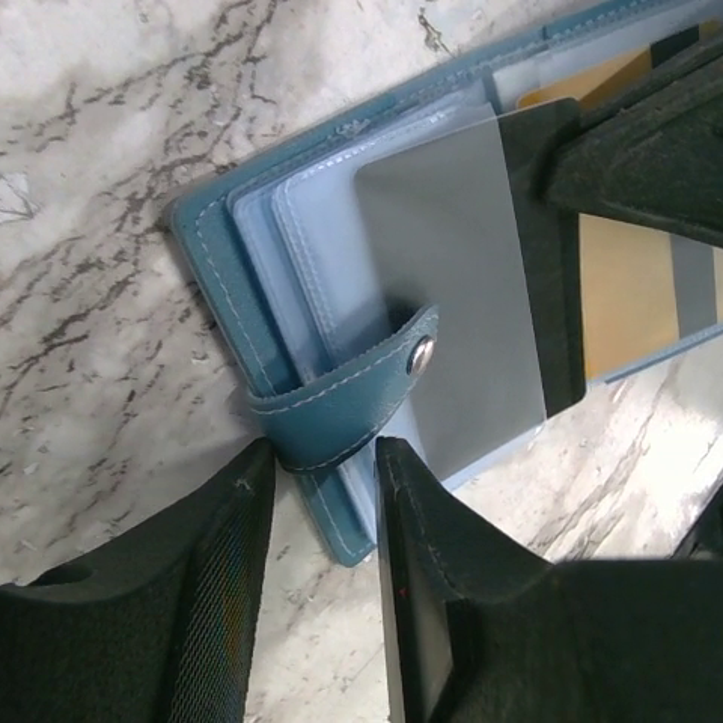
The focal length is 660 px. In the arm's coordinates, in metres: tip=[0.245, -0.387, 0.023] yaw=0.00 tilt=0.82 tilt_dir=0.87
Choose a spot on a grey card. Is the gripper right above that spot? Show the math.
Grey card: at (449, 302)
Spot straight below the gripper: (323, 450)
Gap right in the image ≈ 0.030 m
Gap up in the image ≈ 0.032 m
Image right, in the arm's axes = (cos(yaw), sin(yaw)) = (cos(0.00), sin(0.00)) = (1.000, 0.000)
Image up, in the arm's axes = (-sin(yaw), cos(yaw)) = (0.000, 1.000)
Move = gap right × image right + gap up × image up = 0.030 × (1.000, 0.000) + 0.032 × (0.000, 1.000) = (0.030, 0.032) m
Goal = tip + move = (0.245, -0.387) + (0.030, 0.032) = (0.275, -0.355) m
Length of the move = √(0.030² + 0.032²) = 0.044 m
Lined up (within 0.02 m)? 0.044 ≥ 0.02, so no
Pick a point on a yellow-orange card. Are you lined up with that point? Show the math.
Yellow-orange card: at (622, 286)
Spot straight below the gripper: (323, 450)
Gap right in the image ≈ 0.084 m
Gap up in the image ≈ 0.032 m
Image right, in the arm's axes = (cos(yaw), sin(yaw)) = (cos(0.00), sin(0.00)) = (1.000, 0.000)
Image up, in the arm's axes = (-sin(yaw), cos(yaw)) = (0.000, 1.000)
Move = gap right × image right + gap up × image up = 0.084 × (1.000, 0.000) + 0.032 × (0.000, 1.000) = (0.084, 0.032) m
Goal = tip + move = (0.245, -0.387) + (0.084, 0.032) = (0.329, -0.355) m
Length of the move = √(0.084² + 0.032²) = 0.090 m
Lined up (within 0.02 m)? 0.090 ≥ 0.02, so no
